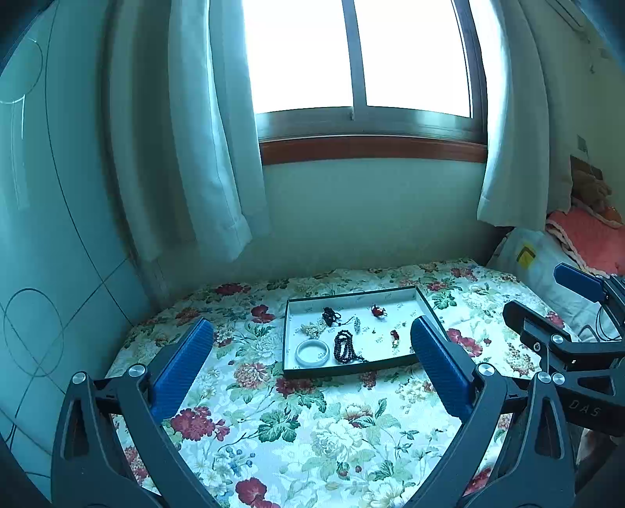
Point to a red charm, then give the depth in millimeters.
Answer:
(377, 311), 550 millimeters

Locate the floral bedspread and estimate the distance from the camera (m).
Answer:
(313, 430), 0.313 m

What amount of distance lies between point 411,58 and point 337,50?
28.8 cm

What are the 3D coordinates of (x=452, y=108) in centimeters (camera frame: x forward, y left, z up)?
(71.6, -56.1, 58.0)

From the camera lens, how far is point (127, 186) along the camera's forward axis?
496 mm

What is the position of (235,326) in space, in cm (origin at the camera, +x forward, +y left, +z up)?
(55.6, 19.0, -18.2)

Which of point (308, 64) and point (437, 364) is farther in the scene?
point (308, 64)

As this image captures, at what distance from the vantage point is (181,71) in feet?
1.124

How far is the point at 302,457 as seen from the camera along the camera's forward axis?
0.268 meters

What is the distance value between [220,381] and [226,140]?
0.544 meters

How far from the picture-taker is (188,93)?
0.373m

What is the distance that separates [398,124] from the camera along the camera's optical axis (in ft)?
2.404

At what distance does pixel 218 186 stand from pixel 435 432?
64.0 cm

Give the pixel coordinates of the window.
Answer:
[359, 59]

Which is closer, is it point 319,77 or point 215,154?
point 215,154

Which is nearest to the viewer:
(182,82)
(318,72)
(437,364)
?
(437,364)

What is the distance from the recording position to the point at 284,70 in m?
0.646

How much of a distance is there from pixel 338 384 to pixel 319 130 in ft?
2.393

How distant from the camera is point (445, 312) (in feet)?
1.710

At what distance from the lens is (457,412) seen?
0.201 ft
